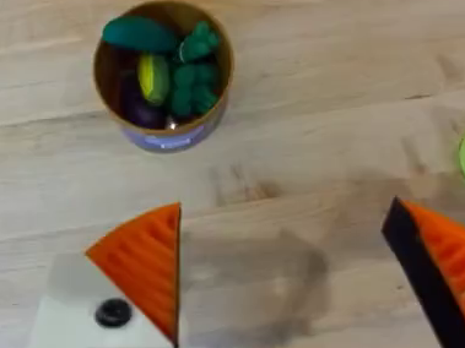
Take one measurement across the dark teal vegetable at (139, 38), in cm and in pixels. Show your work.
Real size: about 3.0 cm
Opposite edges: (137, 51), (143, 17)
Size in pixels = sqrt((143 - 137)^2 + (51 - 17)^2) = 35 px
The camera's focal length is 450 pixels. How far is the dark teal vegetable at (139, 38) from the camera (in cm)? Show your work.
Distance from the camera = focal length * real size / size in pixels = 450 * 3.0 / 35 = 38.6 cm
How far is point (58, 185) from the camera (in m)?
0.445
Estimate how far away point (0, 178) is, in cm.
45.4
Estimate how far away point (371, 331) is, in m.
0.398
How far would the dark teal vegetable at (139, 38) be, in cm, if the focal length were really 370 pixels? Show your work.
Distance from the camera = focal length * real size / size in pixels = 370 * 3.0 / 35 = 31.7 cm
